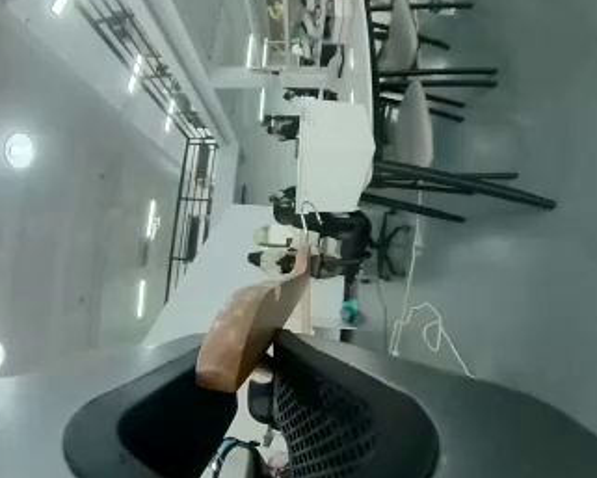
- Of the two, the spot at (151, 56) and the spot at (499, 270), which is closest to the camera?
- the spot at (499, 270)
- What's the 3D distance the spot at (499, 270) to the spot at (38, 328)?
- 6.67 m
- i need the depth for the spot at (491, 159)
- 1.24 m
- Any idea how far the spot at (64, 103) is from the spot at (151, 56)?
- 2.29 m
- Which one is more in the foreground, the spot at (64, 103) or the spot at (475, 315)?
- the spot at (475, 315)
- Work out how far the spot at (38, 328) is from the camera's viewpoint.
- 4.03 m
